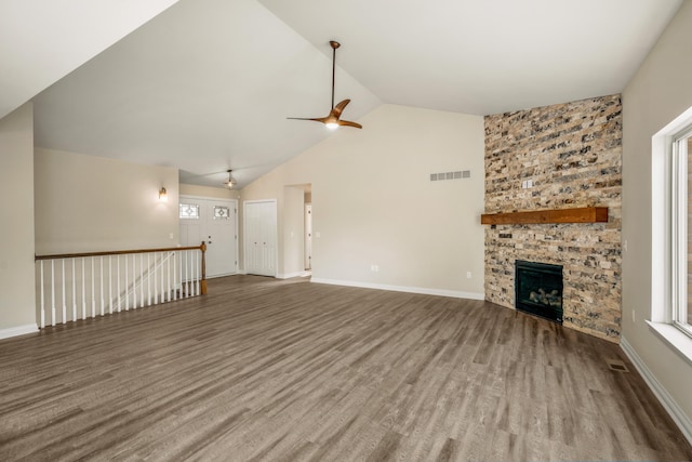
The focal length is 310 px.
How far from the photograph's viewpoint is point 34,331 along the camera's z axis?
396 centimetres

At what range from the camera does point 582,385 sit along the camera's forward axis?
260 cm

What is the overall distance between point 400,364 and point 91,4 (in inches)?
133

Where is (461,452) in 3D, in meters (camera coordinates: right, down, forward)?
(0.67, 1.29, 1.83)

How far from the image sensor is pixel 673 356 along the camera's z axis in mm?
2248

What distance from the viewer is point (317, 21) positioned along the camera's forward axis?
139 inches

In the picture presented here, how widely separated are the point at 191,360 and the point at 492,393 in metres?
2.77

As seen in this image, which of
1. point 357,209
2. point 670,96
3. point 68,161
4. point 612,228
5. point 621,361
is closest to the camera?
point 670,96

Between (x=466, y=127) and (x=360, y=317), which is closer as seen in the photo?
(x=360, y=317)

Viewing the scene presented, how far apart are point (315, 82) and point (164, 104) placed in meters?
2.25

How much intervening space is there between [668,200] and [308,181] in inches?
248

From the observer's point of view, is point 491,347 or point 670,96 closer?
point 670,96

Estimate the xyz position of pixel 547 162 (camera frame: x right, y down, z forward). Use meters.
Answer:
(2.82, -0.95, 4.39)

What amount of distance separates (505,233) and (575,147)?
5.12 ft

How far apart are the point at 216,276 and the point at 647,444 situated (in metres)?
8.39

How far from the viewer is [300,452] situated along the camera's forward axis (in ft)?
6.00

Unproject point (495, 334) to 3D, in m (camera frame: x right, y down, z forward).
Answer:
(1.83, 1.27, 3.83)

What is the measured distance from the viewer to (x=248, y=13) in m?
3.50

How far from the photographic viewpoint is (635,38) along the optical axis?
2566mm

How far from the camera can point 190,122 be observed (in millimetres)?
5117

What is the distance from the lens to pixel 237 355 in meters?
3.25

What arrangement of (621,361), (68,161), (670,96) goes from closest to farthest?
(670,96) < (621,361) < (68,161)

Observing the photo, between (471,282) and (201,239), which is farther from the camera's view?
(201,239)
